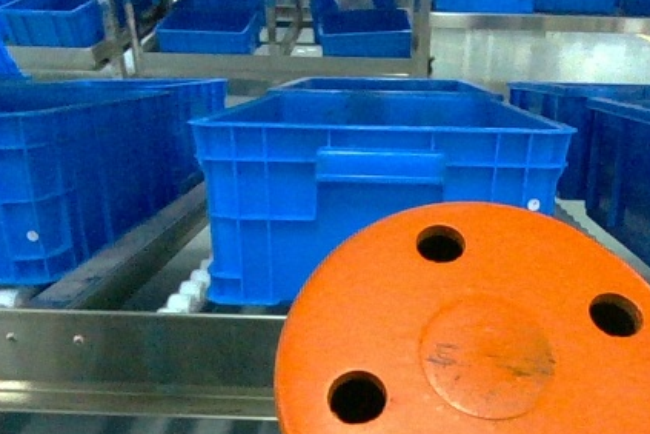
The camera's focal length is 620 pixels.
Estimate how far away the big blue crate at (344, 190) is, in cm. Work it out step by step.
Physical size ≈ 29.6 cm
Endpoints: (210, 203), (560, 171)
Size in the image = sqrt((560 - 210)^2 + (203 - 171)^2) = 351 px
Distance = focal length * physical size / size in the image = 620 * 29.6 / 351 = 52.3 cm
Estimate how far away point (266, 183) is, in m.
0.510
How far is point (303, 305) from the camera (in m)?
0.069
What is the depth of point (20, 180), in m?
0.556
